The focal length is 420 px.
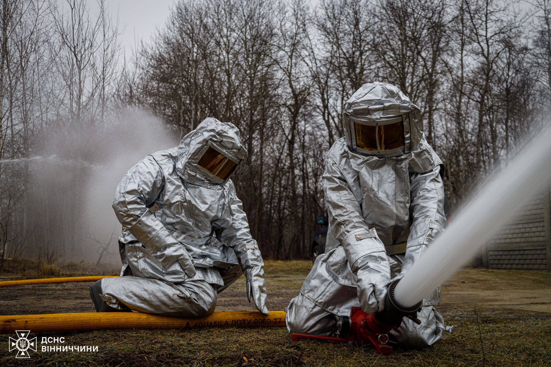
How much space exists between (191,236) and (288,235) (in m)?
17.1

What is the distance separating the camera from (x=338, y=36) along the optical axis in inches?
564

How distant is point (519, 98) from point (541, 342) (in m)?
12.2

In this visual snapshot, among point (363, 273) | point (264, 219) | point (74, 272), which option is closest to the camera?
point (363, 273)

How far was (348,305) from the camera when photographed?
115 inches

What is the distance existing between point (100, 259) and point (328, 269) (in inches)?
367

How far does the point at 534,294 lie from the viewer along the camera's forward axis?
6453 millimetres

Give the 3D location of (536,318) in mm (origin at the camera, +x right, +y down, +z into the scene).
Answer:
(2518, 1305, 4055)

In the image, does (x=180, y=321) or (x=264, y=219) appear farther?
(x=264, y=219)

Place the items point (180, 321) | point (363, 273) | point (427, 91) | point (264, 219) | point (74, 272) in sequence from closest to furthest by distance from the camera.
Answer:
point (363, 273) → point (180, 321) → point (74, 272) → point (427, 91) → point (264, 219)

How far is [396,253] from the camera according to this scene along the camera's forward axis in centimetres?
298

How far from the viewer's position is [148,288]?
333cm

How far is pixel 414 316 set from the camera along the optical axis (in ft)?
7.38

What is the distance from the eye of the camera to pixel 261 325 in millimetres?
3500

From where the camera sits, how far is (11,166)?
10.6 meters

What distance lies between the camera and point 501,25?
12297mm

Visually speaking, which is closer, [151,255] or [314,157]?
[151,255]

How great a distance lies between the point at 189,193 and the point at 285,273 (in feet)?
21.7

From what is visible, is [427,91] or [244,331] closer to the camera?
[244,331]

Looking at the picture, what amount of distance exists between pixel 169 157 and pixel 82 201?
8124 millimetres

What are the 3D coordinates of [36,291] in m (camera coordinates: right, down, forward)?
(-3.14, 1.42, 5.51)

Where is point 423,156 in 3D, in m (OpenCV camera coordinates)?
(1.06, -0.20, 3.01)

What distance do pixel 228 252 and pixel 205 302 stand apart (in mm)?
624
